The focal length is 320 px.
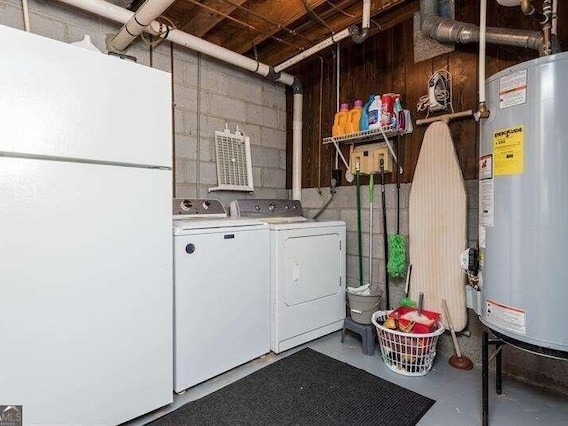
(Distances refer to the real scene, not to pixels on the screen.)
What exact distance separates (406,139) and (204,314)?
1948 millimetres

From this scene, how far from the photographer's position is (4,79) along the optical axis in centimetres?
120

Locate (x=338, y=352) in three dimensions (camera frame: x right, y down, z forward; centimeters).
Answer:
(40, 103, 237)

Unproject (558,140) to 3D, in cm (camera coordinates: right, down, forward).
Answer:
(106, -28, 125)

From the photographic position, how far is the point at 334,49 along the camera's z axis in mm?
2940

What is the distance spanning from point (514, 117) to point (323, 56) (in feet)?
6.90

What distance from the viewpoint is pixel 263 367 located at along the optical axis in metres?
2.14

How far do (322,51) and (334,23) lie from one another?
0.44 m

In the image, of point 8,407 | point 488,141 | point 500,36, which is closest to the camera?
point 8,407

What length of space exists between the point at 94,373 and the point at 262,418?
840 millimetres

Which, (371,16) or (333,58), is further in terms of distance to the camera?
(333,58)

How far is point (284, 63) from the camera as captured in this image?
2866 millimetres

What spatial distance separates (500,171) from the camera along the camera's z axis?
1424 millimetres

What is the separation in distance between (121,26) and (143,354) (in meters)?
2.31

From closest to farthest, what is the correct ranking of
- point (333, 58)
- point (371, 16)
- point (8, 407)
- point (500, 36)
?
point (8, 407) < point (500, 36) < point (371, 16) < point (333, 58)

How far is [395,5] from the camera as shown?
230 cm

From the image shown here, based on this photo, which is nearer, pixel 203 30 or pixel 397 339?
pixel 397 339

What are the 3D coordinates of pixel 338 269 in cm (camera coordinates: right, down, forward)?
(46, 47, 269)

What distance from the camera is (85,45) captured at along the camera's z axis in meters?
1.61

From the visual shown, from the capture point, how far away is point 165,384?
65.5 inches

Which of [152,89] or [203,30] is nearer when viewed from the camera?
[152,89]

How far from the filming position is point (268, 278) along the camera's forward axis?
2266 mm

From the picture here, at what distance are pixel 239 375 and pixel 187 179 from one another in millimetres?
1565
